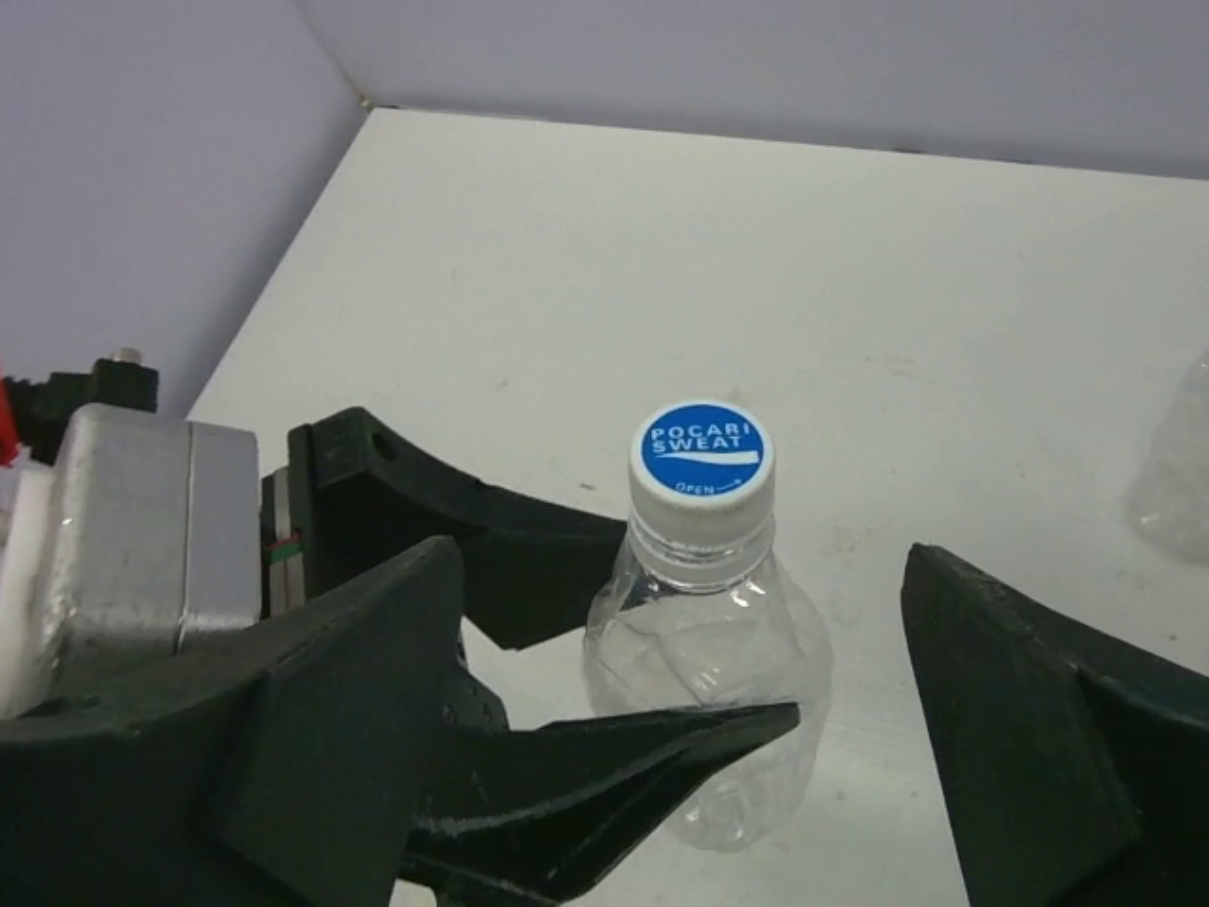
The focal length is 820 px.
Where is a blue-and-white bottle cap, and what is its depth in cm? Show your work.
Pixel: (703, 444)
Edges: (701, 401), (701, 548)
Apparent size = 548 - 401 = 147 px
Real size ≈ 3.0 cm
Distance = focal length × real size / apparent size = 820 × 3.0 / 147 = 16.7 cm
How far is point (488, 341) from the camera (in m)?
0.691
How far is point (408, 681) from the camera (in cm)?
12.1
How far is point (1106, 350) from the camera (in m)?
0.578
